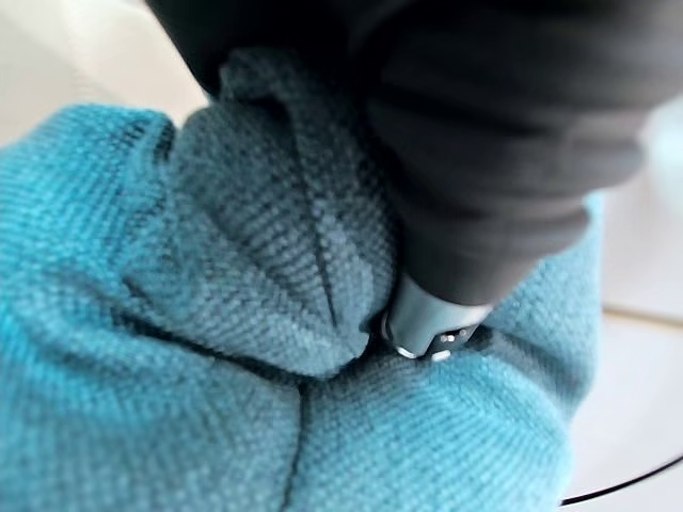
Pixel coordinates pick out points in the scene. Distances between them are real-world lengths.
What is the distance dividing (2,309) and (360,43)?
8.8 centimetres

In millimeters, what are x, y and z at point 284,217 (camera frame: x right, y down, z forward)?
(-13, -10, 64)

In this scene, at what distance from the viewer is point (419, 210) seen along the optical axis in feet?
0.21

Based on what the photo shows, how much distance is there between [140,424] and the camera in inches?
2.51

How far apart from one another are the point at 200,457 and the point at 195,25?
0.09 m

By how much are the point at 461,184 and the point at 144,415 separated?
75 mm

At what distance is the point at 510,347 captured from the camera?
3.25 inches

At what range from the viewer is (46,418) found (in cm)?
5.9

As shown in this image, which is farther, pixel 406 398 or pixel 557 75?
pixel 406 398

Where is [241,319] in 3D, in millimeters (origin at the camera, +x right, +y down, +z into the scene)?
(-22, 11, 64)

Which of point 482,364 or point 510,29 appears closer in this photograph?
point 510,29

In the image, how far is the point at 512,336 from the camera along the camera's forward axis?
0.08 m

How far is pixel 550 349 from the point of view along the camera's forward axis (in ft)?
0.28

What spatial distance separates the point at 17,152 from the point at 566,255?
12.6 cm

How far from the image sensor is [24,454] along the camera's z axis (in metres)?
0.06

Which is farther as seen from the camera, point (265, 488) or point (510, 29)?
point (265, 488)

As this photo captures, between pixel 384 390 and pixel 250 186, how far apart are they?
0.06 m

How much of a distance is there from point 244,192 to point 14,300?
5.3cm

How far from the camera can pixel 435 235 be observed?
0.06 meters

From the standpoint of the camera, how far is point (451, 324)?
2.84 inches

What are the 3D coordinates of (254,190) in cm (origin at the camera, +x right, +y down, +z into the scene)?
(-1.9, -1.5, 6.4)
